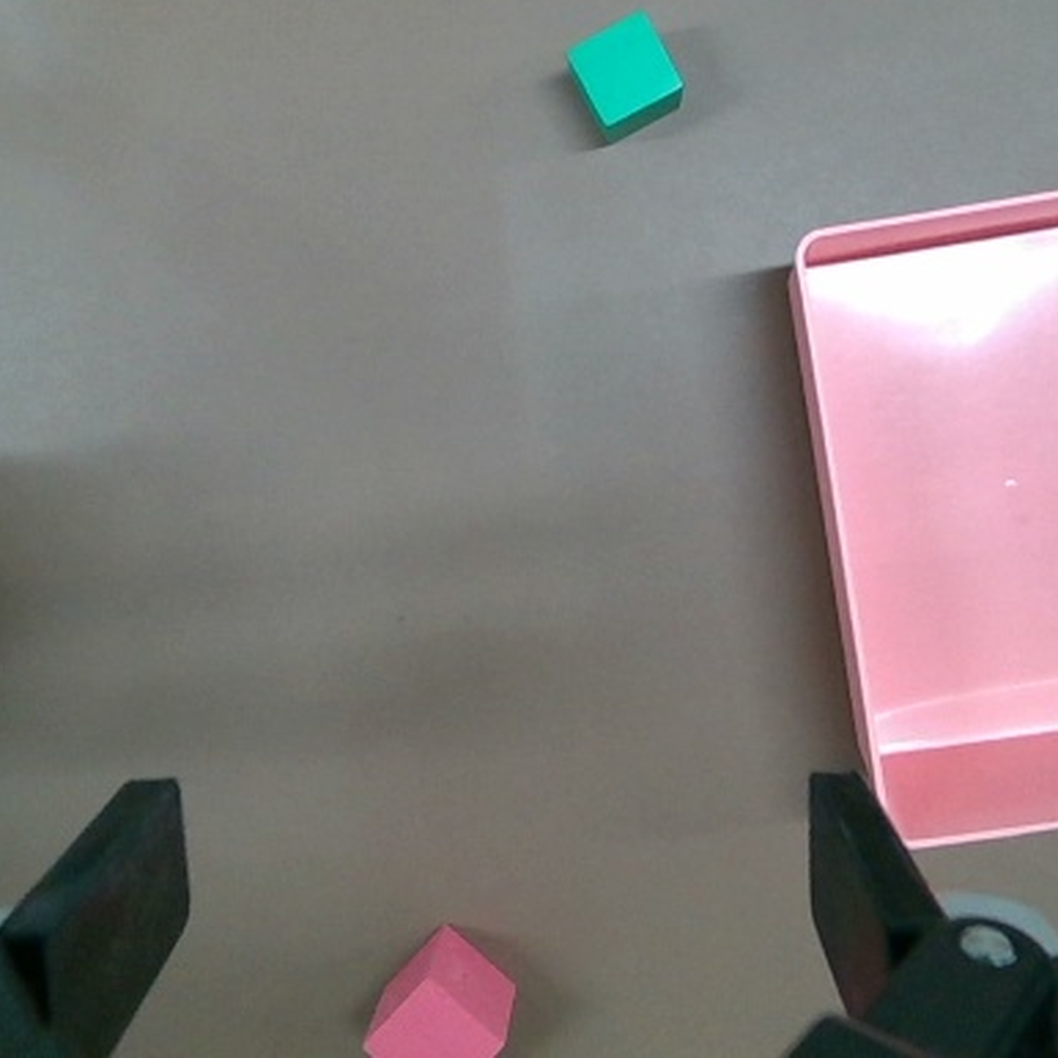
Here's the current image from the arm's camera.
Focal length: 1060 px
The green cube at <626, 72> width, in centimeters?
5cm
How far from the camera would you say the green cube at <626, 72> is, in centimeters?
59cm
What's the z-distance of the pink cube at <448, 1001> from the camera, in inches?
24in
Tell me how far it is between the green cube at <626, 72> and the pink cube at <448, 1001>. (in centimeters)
54cm
